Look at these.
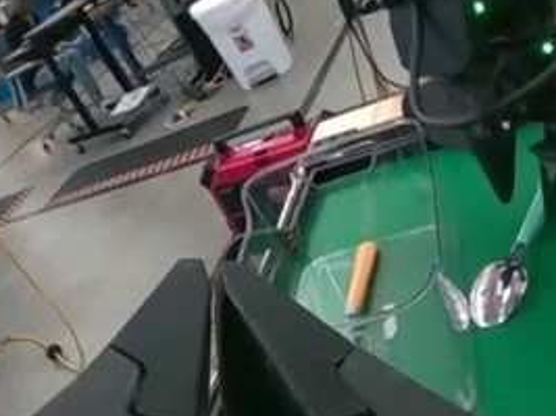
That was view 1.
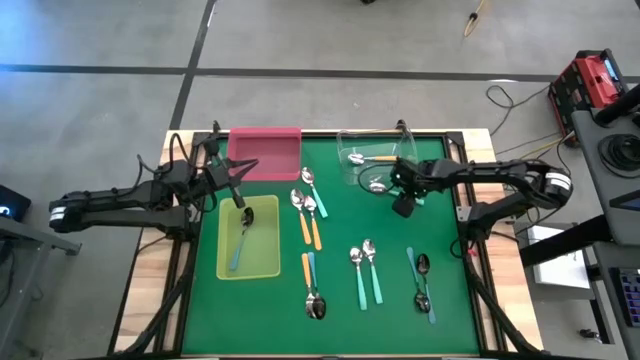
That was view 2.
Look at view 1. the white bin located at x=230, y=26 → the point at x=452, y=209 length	11.6 ft
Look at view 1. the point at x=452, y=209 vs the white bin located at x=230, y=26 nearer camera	the point at x=452, y=209
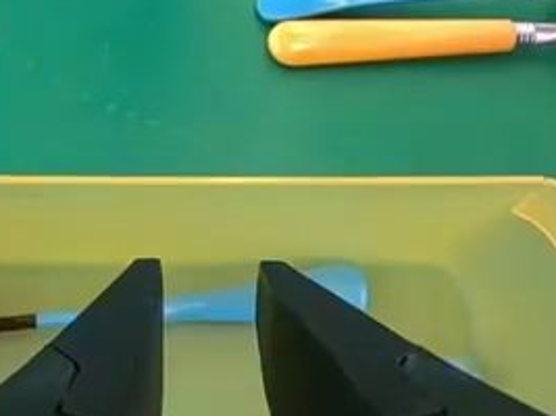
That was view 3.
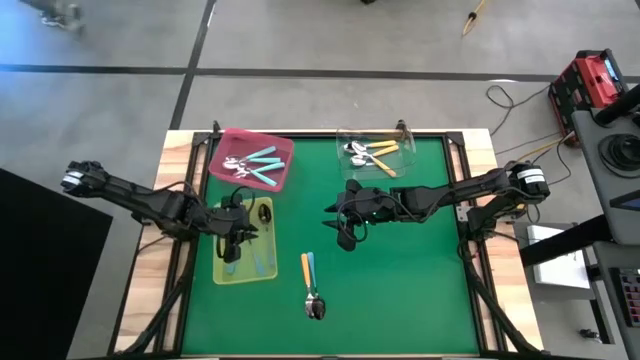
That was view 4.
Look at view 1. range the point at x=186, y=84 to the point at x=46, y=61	3.2 ft
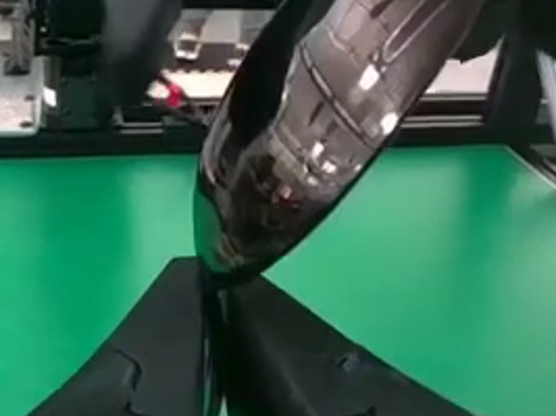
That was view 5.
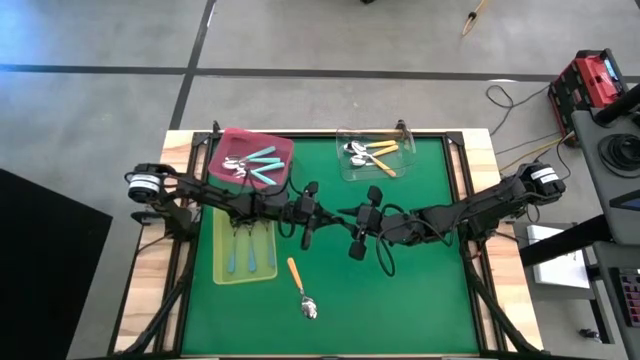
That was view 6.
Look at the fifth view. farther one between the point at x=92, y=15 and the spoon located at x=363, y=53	the point at x=92, y=15
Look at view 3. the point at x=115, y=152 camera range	0.8 ft
